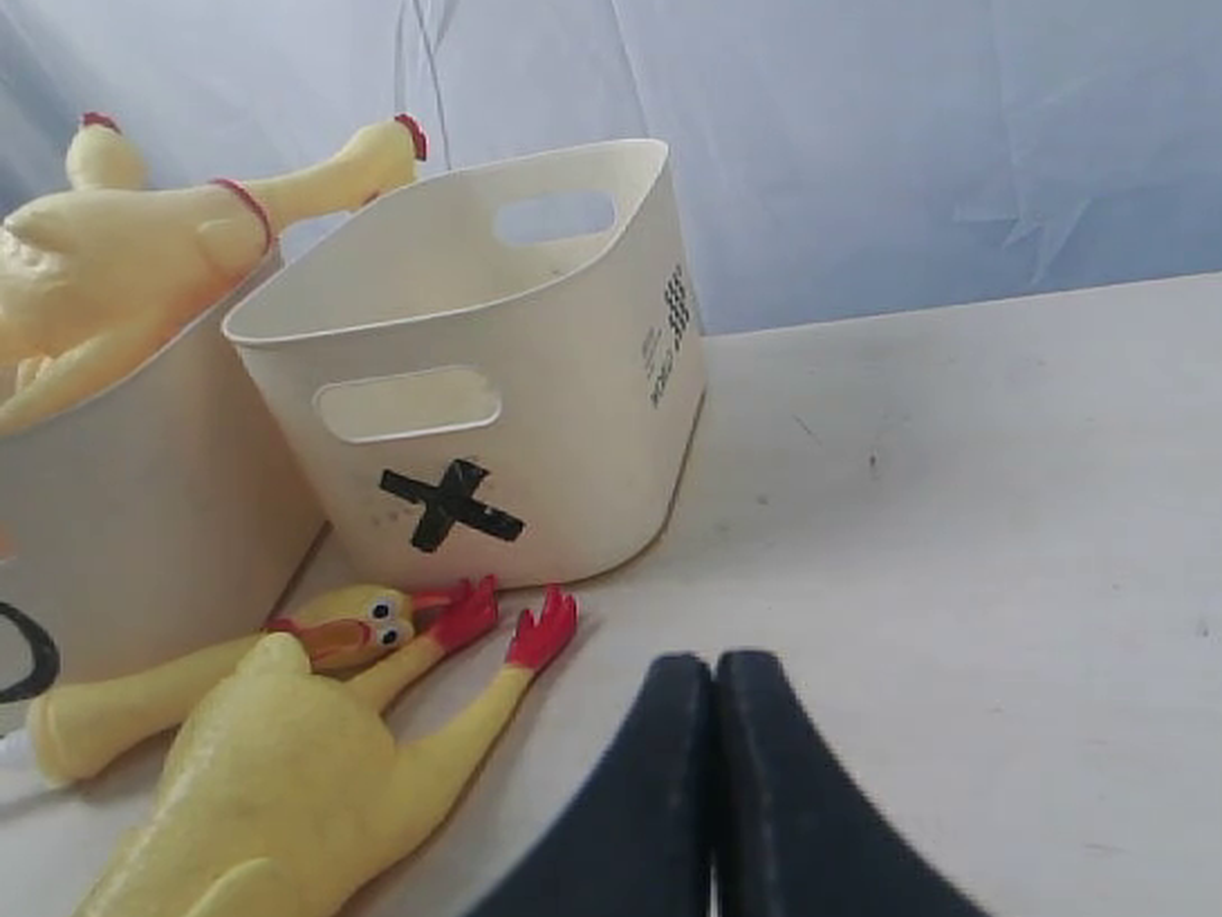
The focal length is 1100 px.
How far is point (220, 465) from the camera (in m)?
0.492
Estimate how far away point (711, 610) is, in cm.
46.2
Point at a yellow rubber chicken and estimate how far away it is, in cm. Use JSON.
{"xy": [292, 797], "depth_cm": 33.7}
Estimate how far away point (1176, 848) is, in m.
0.320
